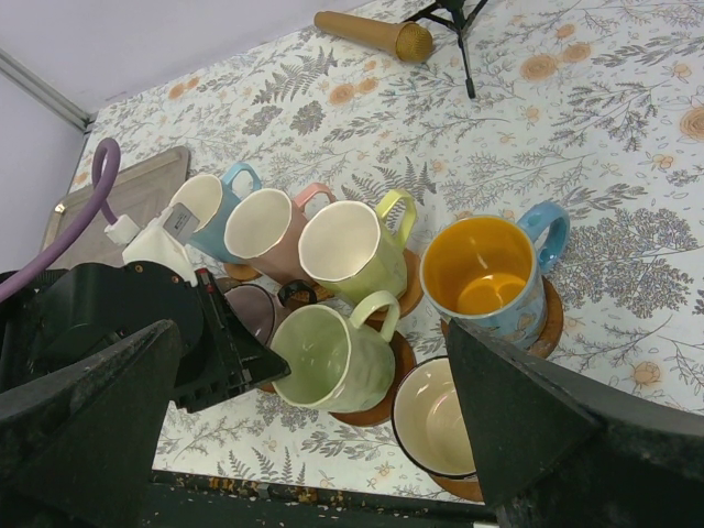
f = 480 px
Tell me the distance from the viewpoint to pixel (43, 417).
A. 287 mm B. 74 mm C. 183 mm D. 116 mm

B

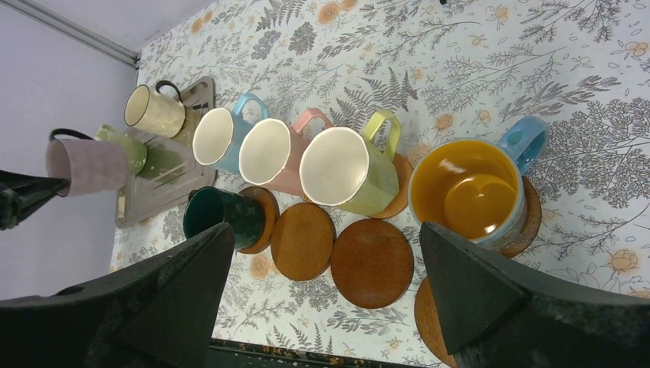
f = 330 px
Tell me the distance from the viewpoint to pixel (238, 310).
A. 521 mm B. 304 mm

A

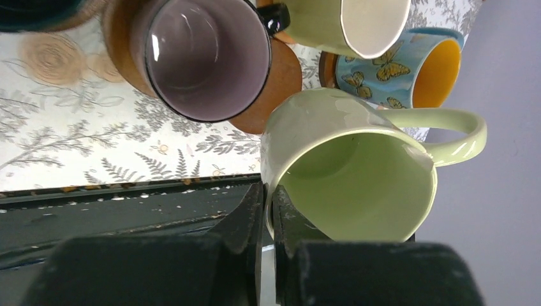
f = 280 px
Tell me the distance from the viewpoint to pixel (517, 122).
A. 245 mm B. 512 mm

B

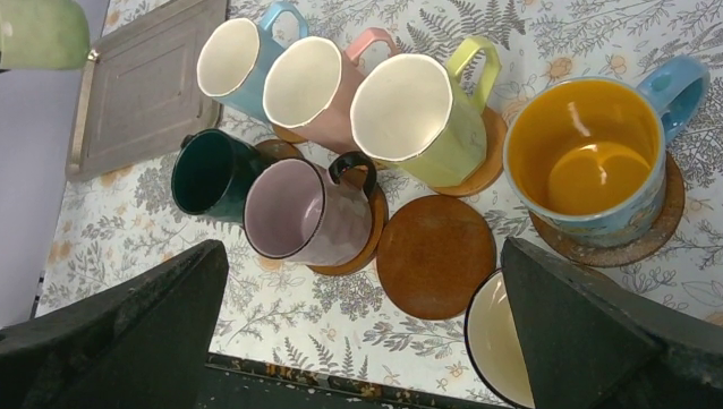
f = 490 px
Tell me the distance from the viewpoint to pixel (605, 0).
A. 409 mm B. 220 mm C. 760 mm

A

